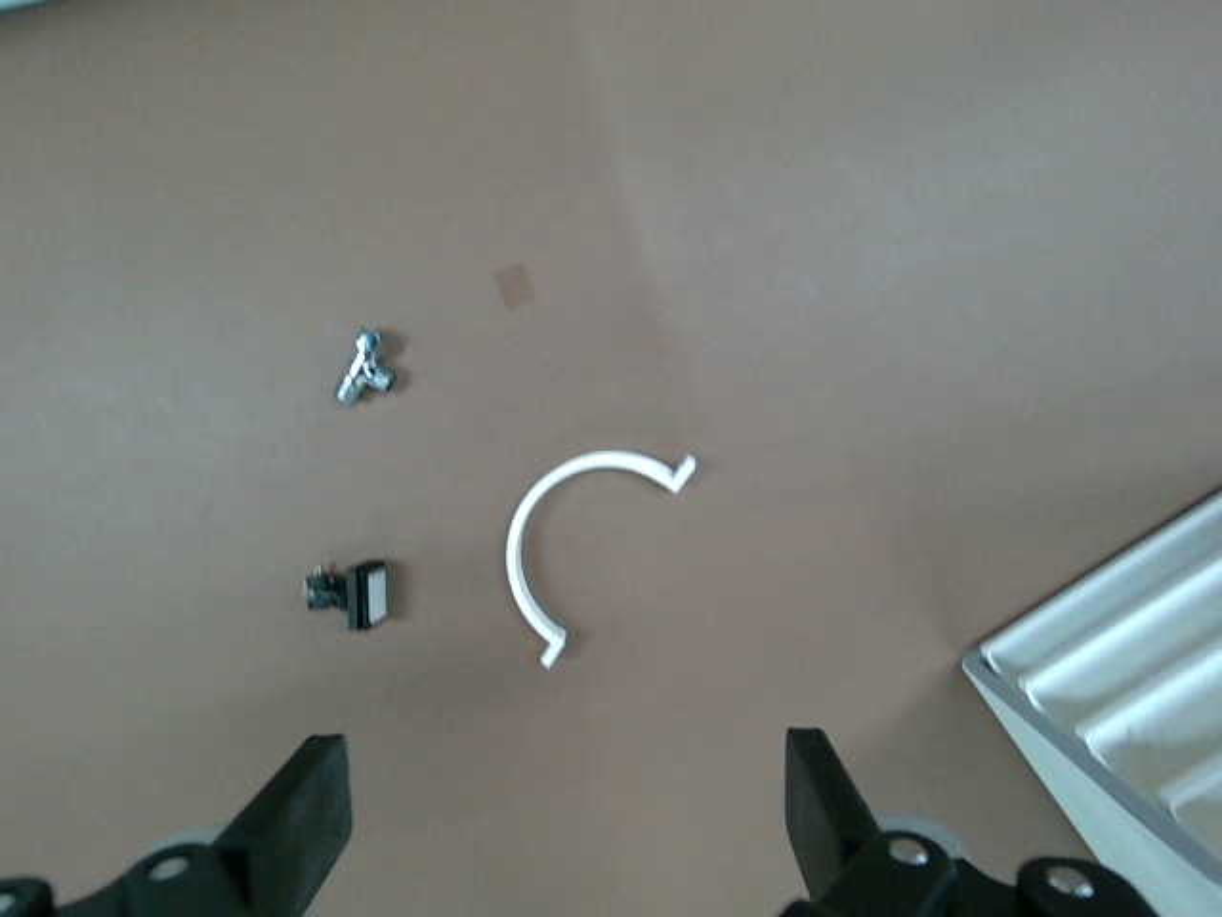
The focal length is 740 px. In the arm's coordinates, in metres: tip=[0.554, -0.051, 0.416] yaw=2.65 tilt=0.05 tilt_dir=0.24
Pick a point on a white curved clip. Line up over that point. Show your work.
White curved clip: at (613, 459)
Going straight down, the gripper lands at: (624, 480)
Offset right in the picture ≈ -0.008 m
Offset up in the picture ≈ 0.017 m
Picture right, in the arm's axes = (cos(yaw), sin(yaw)) = (cos(2.65), sin(2.65)) = (-0.882, 0.472)
Picture up, in the arm's axes = (-sin(yaw), cos(yaw)) = (-0.472, -0.882)
Move = offset right · picture right + offset up · picture up = -0.008 · (-0.882, 0.472) + 0.017 · (-0.472, -0.882) = (-0.001, -0.019) m
New position = tip + move = (0.554, -0.051) + (-0.001, -0.019) = (0.553, -0.070) m
Distance to move = √((-0.001)² + (-0.019)²) = 0.019 m
Lined up before the move (within 0.02 m)? 0.019 < 0.02, so yes
